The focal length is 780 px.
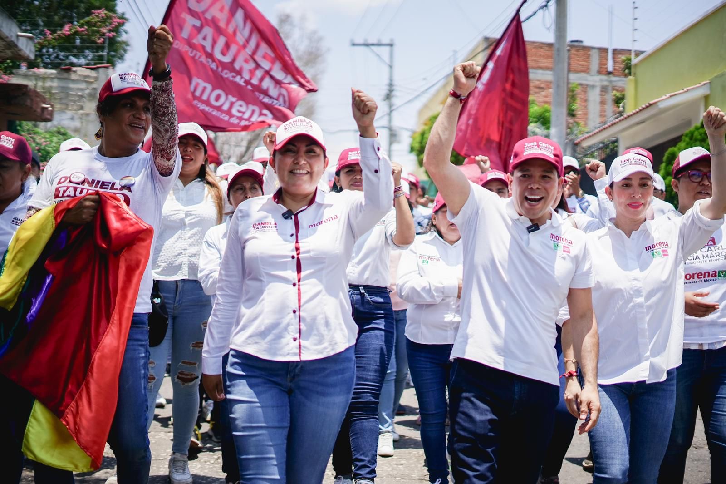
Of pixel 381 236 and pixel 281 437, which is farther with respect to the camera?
pixel 381 236

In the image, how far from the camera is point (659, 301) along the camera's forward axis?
15.2ft

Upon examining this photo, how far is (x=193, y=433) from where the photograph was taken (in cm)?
638

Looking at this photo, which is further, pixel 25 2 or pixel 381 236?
pixel 25 2

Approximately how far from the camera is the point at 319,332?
3.78 metres

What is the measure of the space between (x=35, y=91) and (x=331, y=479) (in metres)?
6.32

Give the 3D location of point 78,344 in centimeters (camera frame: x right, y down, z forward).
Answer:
(-142, 51, 387)

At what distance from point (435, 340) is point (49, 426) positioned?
2.73 meters

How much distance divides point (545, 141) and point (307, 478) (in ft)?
6.90

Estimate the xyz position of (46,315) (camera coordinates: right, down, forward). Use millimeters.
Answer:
(-1594, 371, 3904)

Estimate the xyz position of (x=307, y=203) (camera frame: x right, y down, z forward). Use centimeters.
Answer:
(-29, -20, 404)

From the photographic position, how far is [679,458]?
5090 mm

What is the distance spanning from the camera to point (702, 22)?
53.8ft

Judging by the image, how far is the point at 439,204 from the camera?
5977 mm

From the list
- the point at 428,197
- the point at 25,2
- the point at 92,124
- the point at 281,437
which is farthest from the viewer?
the point at 92,124

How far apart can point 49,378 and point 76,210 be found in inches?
33.3

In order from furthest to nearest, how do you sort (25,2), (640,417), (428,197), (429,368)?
1. (428,197)
2. (25,2)
3. (429,368)
4. (640,417)

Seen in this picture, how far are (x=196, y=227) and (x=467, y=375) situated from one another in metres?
2.98

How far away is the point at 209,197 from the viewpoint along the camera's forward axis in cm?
621

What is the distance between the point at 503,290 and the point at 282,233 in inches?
44.9

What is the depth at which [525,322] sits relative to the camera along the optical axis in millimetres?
3809

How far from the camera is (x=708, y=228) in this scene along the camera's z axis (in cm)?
477

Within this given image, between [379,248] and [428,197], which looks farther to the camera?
[428,197]
